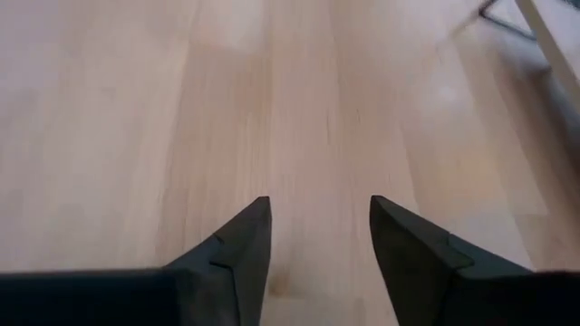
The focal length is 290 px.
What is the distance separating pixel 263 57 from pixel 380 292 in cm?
14.4

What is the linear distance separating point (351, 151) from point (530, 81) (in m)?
0.29

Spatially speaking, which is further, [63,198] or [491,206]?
[491,206]

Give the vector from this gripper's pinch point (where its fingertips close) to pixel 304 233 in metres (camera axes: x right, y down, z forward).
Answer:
(-0.003, 0.014, 0.030)

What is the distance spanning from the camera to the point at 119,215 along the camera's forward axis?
11.2 centimetres

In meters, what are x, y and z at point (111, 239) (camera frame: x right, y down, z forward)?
(-0.065, 0.028, 0.108)

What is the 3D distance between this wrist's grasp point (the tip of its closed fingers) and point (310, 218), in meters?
0.04

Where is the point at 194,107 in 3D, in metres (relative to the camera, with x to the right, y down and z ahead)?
(-0.046, -0.028, 0.145)

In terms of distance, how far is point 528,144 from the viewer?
0.26m

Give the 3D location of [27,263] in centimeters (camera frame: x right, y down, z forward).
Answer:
(-8.6, 3.2, 9.6)

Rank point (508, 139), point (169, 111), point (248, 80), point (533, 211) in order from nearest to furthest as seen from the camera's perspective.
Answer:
1. point (169, 111)
2. point (248, 80)
3. point (533, 211)
4. point (508, 139)

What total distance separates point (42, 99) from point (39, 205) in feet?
0.15

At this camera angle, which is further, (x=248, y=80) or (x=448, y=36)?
(x=448, y=36)

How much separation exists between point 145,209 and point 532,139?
321 mm

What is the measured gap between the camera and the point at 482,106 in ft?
0.84

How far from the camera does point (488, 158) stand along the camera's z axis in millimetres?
226

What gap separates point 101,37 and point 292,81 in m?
0.10

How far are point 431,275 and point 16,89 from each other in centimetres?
16.0

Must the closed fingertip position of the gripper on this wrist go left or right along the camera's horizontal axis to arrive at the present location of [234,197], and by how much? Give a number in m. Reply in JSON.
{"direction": "left", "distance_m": 0.035}

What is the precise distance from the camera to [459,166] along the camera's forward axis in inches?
8.19

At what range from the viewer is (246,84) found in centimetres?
16.3

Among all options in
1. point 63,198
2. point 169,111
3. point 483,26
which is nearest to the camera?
point 63,198

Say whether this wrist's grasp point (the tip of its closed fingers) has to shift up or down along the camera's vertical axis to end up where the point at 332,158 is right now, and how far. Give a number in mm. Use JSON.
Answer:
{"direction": "up", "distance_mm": 22}

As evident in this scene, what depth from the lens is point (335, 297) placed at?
13.2 centimetres

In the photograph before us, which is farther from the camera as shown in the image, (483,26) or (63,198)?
(483,26)

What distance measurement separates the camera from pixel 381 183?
17.2 cm

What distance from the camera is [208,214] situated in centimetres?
12.6
